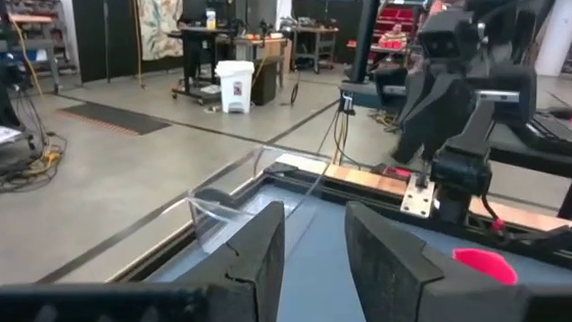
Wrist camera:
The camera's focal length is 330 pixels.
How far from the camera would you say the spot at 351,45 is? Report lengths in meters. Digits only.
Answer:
5.577
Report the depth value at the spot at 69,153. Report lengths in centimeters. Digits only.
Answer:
281.9
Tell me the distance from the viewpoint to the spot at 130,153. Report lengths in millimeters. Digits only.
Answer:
2897
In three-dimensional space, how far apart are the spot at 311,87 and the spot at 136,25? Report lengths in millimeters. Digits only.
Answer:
2967
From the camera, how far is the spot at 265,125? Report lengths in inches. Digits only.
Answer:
150.2
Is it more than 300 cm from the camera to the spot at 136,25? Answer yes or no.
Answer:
Yes.
